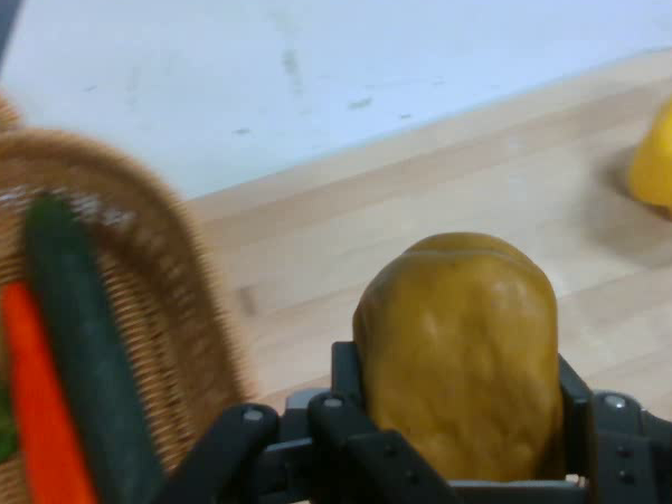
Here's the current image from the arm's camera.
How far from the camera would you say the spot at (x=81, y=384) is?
13.6 in

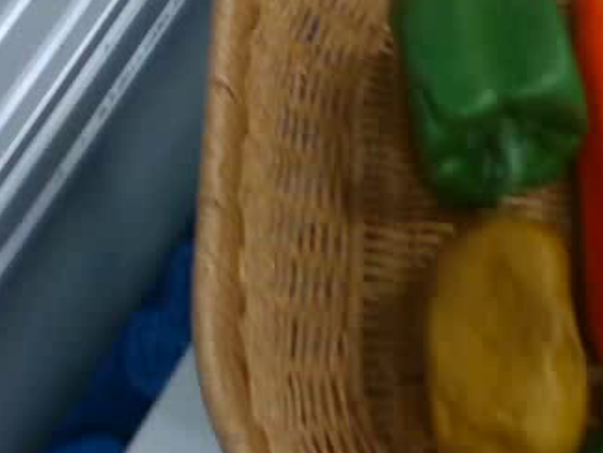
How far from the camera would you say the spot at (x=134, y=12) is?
23.9 in

